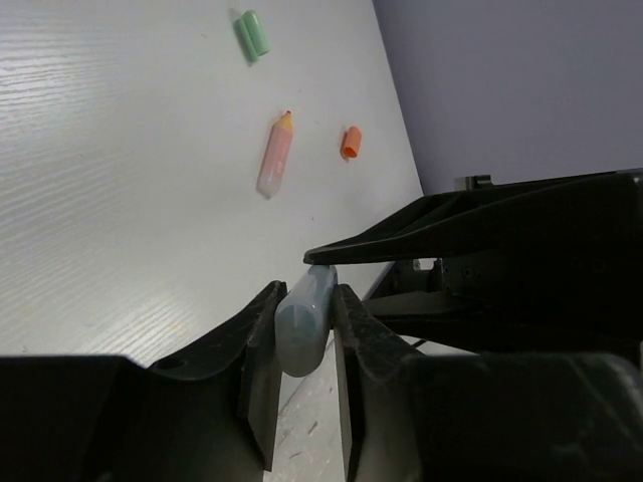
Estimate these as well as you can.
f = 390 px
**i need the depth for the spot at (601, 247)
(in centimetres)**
~13.5 cm

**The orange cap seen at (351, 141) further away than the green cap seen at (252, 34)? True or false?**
True

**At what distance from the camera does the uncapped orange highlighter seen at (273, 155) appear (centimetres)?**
~40.2 cm

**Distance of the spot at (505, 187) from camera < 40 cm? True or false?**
True

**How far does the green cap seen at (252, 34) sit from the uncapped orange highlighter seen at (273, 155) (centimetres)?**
~11.8 cm

